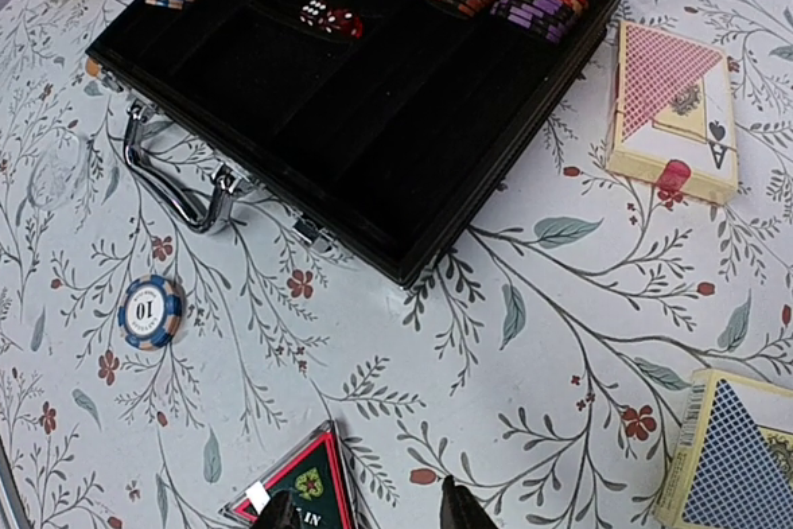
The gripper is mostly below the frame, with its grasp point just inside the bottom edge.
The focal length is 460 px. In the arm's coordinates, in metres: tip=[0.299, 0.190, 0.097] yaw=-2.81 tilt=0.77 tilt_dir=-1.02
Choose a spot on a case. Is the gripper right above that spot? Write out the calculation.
Case: at (387, 133)
Going straight down, the gripper lands at: (415, 464)
Error right in the picture ~ -0.002 m
Error up in the picture ~ 0.141 m
Picture right, in the arm's axes = (cos(yaw), sin(yaw)) = (cos(-2.81), sin(-2.81)) = (-0.946, -0.326)
Picture up, in the arm's axes = (-sin(yaw), cos(yaw)) = (0.326, -0.946)
Move = error right * picture right + error up * picture up = -0.002 * (-0.946, -0.326) + 0.141 * (0.326, -0.946) = (0.048, -0.133) m
Goal = tip + move = (0.299, 0.190) + (0.048, -0.133) = (0.347, 0.057) m
Length of the move = sqrt(0.048**2 + (-0.133)**2) = 0.141 m
Lined up (within 0.02 m)? 0.141 >= 0.02, so no
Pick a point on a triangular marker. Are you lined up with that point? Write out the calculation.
Triangular marker: at (310, 471)
Going straight down, the gripper lands at: (415, 464)
Error right in the picture ~ -0.044 m
Error up in the picture ~ -0.003 m
Picture right, in the arm's axes = (cos(yaw), sin(yaw)) = (cos(-2.81), sin(-2.81)) = (-0.946, -0.326)
Picture up, in the arm's axes = (-sin(yaw), cos(yaw)) = (0.326, -0.946)
Move = error right * picture right + error up * picture up = -0.044 * (-0.946, -0.326) + (-0.003) * (0.326, -0.946) = (0.041, 0.017) m
Goal = tip + move = (0.299, 0.190) + (0.041, 0.017) = (0.340, 0.207) m
Length of the move = sqrt(0.041**2 + 0.017**2) = 0.044 m
Lined up (within 0.02 m)? 0.044 >= 0.02, so no
